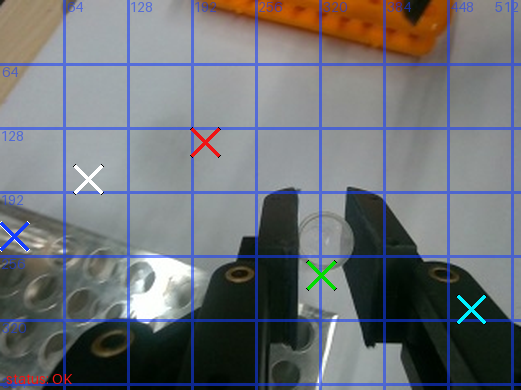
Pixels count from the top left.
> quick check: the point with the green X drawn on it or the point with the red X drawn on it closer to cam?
the point with the green X drawn on it
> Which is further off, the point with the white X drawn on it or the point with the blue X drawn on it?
the point with the white X drawn on it
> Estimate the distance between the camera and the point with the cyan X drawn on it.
5.8 cm
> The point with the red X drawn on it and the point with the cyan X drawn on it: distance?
27.7 cm
